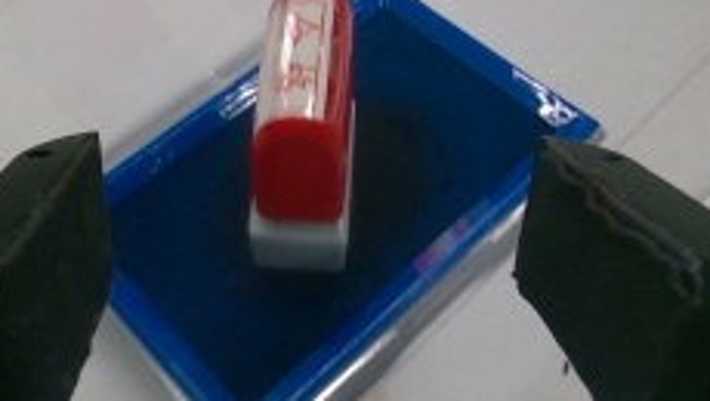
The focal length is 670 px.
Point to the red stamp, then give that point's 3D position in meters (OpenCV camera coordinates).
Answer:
[307,124], at (-0.010, -0.015, 0.132)

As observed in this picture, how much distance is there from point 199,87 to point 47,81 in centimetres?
5.0

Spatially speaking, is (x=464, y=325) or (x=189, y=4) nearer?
(x=464, y=325)

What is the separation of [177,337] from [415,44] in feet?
0.376

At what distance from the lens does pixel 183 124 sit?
18.7 centimetres

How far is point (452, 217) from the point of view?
0.180 m

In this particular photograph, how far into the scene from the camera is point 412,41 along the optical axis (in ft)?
0.695

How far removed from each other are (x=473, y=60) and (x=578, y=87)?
0.040 metres

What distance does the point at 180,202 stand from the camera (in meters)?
0.177

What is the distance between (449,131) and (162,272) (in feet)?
0.292

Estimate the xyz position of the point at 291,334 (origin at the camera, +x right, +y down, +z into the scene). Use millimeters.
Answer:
(-16, 33, 160)

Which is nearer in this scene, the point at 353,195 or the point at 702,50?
the point at 353,195

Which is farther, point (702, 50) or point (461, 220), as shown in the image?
point (702, 50)

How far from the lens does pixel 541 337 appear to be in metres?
0.181

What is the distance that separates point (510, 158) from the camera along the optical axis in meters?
0.191

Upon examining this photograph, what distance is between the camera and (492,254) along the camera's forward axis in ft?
0.628

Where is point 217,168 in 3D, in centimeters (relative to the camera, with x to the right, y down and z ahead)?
(-3.8, -0.9, 18.4)

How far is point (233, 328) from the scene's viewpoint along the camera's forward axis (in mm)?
160
